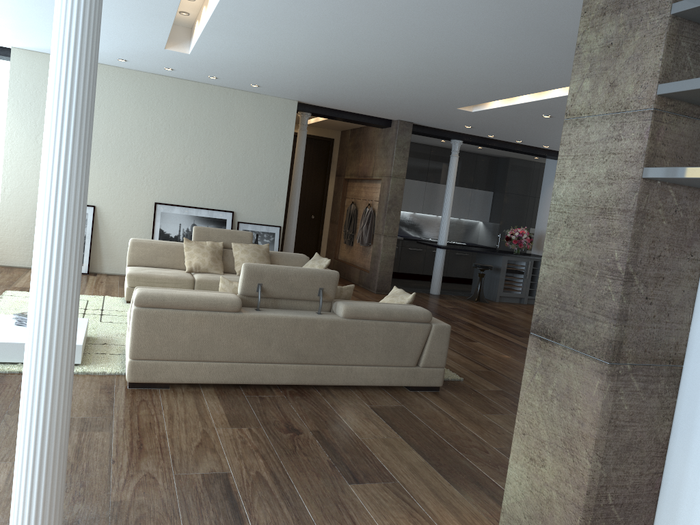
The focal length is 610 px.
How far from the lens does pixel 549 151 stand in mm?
11743

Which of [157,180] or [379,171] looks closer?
[157,180]

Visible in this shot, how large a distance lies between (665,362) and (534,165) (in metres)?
12.2

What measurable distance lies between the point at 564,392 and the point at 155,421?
247cm

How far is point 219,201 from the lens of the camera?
370 inches

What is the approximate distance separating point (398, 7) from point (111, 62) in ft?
17.6

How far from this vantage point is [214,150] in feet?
30.4

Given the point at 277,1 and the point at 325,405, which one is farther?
the point at 277,1

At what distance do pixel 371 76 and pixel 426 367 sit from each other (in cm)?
367

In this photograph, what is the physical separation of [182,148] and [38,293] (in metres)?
7.21

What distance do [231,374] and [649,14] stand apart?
348 cm

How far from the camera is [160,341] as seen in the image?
431cm

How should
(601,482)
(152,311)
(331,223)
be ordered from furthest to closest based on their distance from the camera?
(331,223) → (152,311) → (601,482)

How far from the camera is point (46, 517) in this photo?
93.3 inches

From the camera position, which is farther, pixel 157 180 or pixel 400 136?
pixel 400 136

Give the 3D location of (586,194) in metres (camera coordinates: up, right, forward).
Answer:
(0.29, 1.02, 2.61)

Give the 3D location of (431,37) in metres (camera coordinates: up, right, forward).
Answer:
(1.94, 0.70, 5.21)

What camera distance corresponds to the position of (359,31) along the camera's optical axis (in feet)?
17.5

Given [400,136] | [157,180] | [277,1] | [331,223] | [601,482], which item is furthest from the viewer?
[331,223]

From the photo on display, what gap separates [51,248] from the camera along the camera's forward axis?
2.25 metres

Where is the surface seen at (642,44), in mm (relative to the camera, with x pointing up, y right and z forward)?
(858, 1154, 2388)

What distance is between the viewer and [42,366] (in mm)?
2286

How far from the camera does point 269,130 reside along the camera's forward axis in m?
9.52
